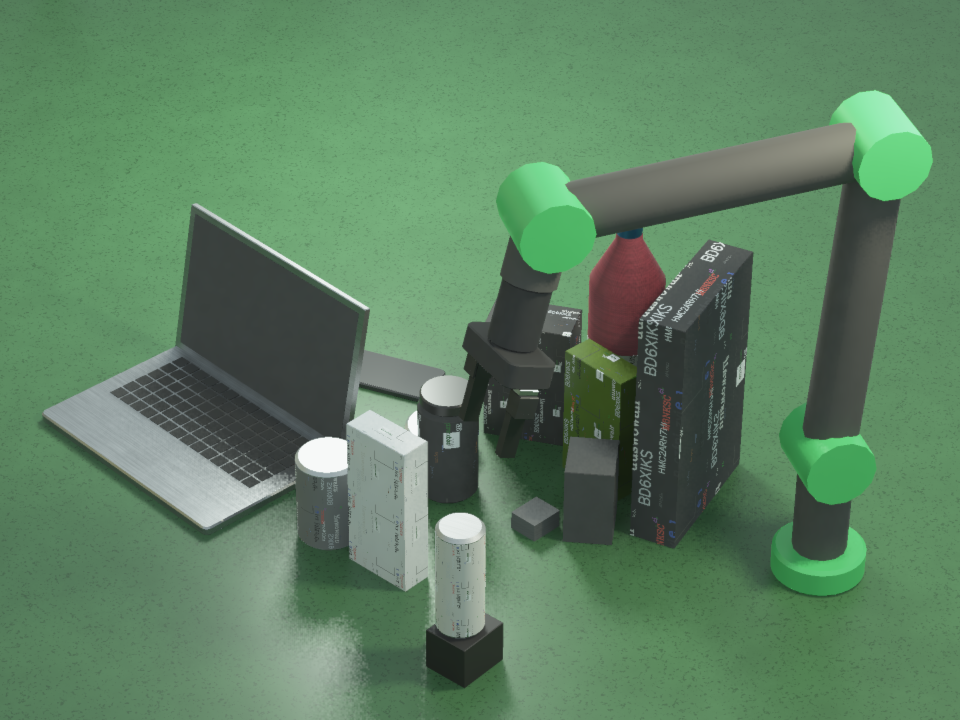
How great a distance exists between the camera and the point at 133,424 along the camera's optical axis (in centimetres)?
361.5

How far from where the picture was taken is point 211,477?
11.576ft

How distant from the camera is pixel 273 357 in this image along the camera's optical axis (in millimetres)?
3618

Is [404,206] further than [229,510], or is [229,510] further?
[404,206]

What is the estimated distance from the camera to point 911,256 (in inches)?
155.64

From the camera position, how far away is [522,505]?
347.0 centimetres

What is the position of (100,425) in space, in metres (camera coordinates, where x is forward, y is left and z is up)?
(3.612, 0.452, -0.078)

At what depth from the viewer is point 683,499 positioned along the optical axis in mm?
3422

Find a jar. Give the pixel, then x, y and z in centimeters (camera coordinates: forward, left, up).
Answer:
[448, 440], at (345.0, 3.6, -9.2)

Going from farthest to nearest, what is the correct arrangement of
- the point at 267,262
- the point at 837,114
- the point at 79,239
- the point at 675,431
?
the point at 79,239 > the point at 267,262 > the point at 675,431 > the point at 837,114

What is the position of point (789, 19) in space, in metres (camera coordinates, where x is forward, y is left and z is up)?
(4.490, -0.458, 0.504)

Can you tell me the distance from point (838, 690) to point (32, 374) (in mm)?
1101

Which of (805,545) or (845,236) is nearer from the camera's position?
(845,236)

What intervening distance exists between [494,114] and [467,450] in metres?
0.904

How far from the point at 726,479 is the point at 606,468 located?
0.207m

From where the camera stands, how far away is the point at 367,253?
155.60 inches

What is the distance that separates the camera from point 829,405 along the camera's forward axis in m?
3.253

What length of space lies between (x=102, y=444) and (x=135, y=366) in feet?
0.538
